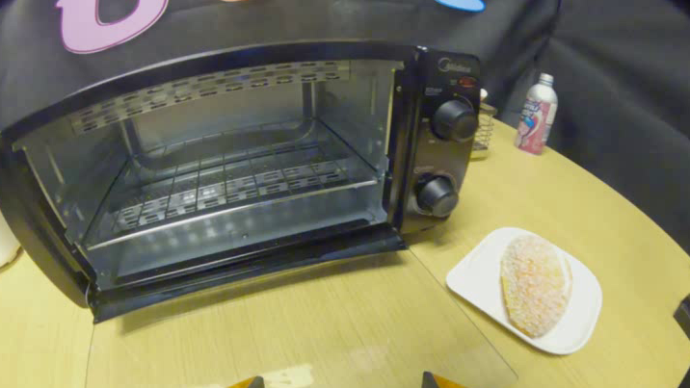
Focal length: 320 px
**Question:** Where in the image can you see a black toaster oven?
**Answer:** column 225, row 167

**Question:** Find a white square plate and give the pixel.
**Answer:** column 582, row 332

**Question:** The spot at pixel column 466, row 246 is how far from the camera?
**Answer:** ~0.291 meters

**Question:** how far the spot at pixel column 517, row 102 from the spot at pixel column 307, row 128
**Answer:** ~0.806 meters

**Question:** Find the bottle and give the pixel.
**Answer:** column 537, row 114

